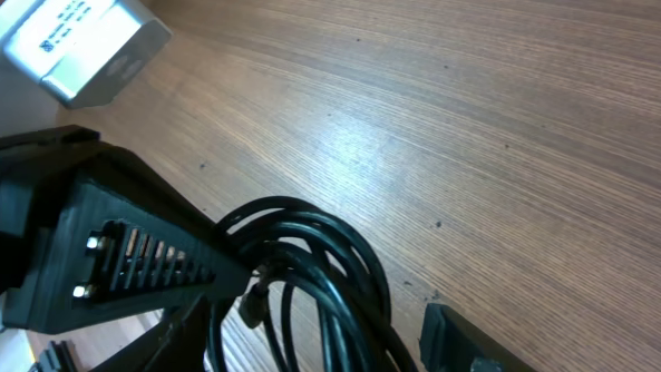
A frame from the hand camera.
Would the point at column 467, row 104 be farther from the viewpoint than the point at column 12, row 115? Answer in JSON.
Answer: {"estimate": true}
Looking at this photo, what's the depth of the point at column 60, row 177, in cm? Answer in JSON.
Answer: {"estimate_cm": 11.6}
distance camera the point at column 148, row 266
[cm] Answer in JSON.
Answer: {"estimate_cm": 14.4}
At what distance from the camera does the point at column 640, row 266 appear, in cm? Answer in JSON.
Answer: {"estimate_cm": 25.4}
How far is the point at column 640, row 266 from the point at column 60, row 177, in cm? Answer in JSON.
Answer: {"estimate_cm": 33.9}
Distance, the point at column 612, row 28 to the point at column 313, row 287, in cm? Answer in JSON.
Answer: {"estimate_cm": 35.9}
What is the depth value of the point at column 612, row 28, in cm? Answer in JSON.
Answer: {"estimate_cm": 32.0}
Estimate the distance from the camera to the point at column 313, row 287. [cm] Answer in JSON.
Answer: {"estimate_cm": 13.2}
